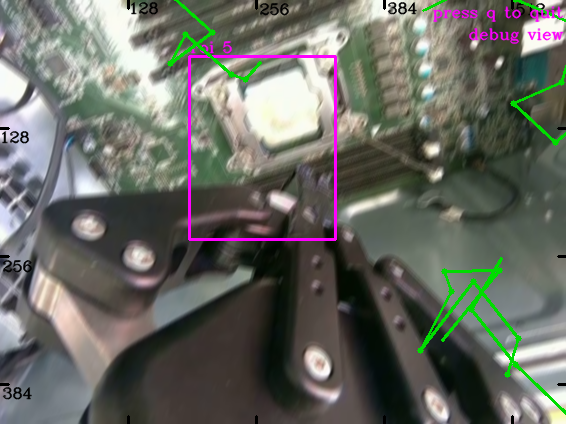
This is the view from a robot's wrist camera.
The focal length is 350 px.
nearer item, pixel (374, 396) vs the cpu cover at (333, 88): Pixel (374, 396)
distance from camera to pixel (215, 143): 244mm
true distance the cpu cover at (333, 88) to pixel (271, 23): 54mm
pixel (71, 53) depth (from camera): 209mm
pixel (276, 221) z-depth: 119mm
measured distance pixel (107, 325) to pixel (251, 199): 57mm
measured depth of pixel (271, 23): 202mm
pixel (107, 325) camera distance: 66mm
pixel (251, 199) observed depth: 111mm
